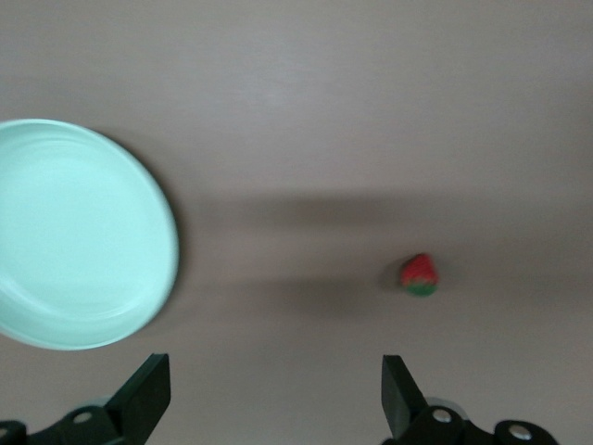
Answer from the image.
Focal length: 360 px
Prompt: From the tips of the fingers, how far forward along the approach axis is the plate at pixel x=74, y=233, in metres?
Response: I'd say 0.158 m.

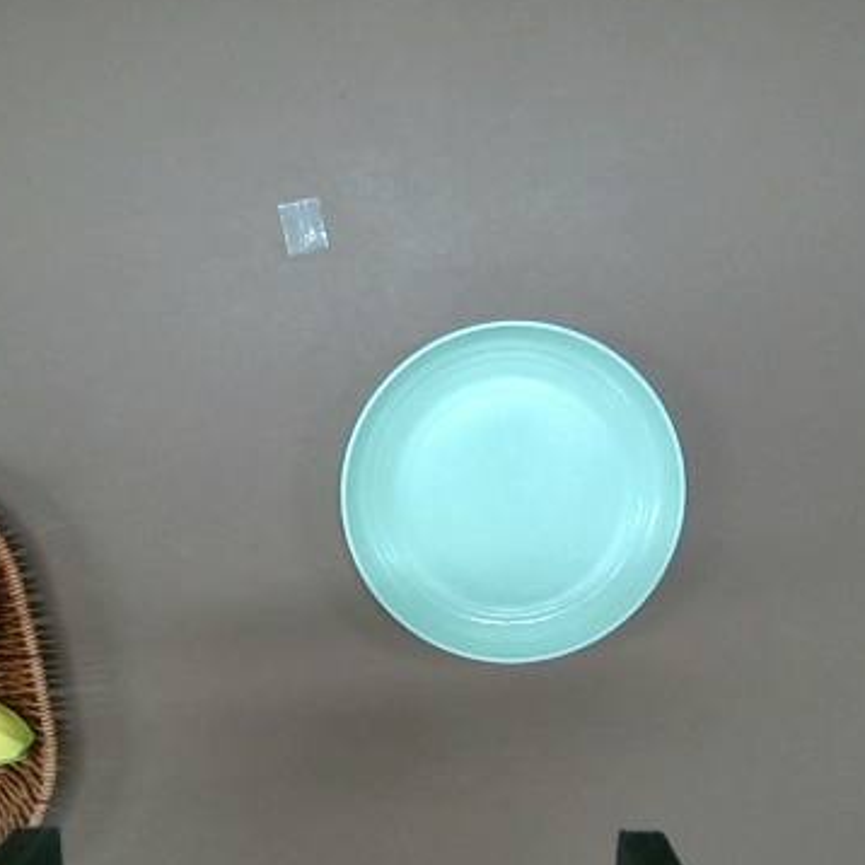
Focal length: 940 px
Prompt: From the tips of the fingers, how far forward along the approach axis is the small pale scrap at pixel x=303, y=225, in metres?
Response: I'd say 0.399 m.

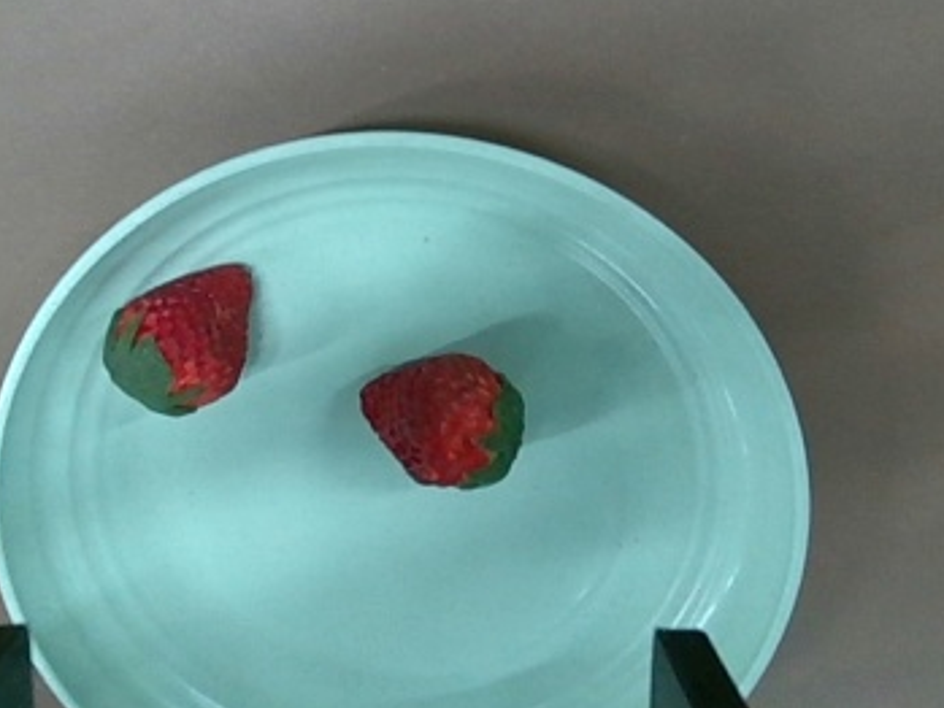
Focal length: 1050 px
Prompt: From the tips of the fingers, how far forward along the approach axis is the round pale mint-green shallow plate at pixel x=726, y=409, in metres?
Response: I'd say 0.090 m.

